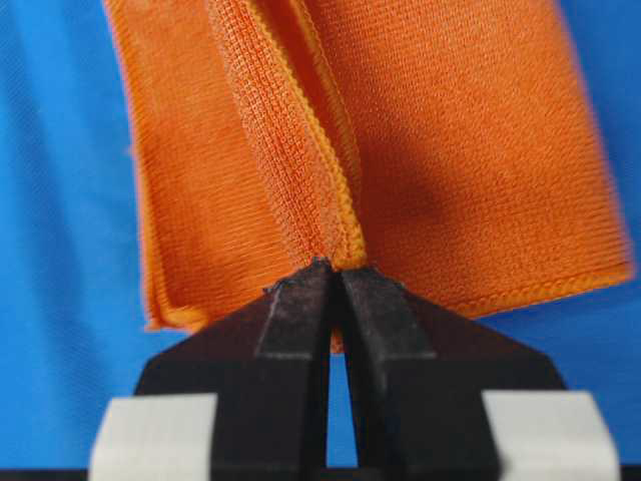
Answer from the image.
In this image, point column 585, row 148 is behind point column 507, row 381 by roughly 10 cm.
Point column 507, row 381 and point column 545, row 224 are 10 cm apart.
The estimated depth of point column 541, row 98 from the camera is 18 cm.
